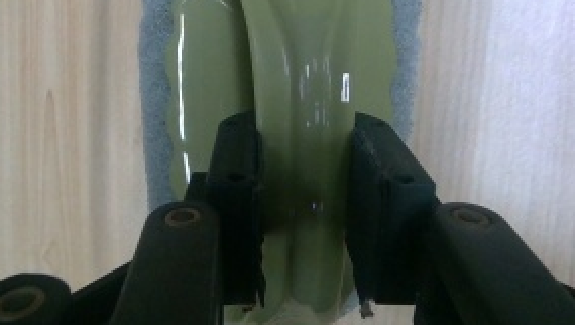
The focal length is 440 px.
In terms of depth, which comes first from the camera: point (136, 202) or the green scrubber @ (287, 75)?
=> The closer one is the green scrubber @ (287, 75).
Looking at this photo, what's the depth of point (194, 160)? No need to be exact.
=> 13 cm, roughly.
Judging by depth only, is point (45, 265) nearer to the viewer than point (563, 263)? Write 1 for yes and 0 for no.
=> 0
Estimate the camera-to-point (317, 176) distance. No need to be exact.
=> Around 10 cm.
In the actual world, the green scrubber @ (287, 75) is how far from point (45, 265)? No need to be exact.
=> I'd say 25 cm.
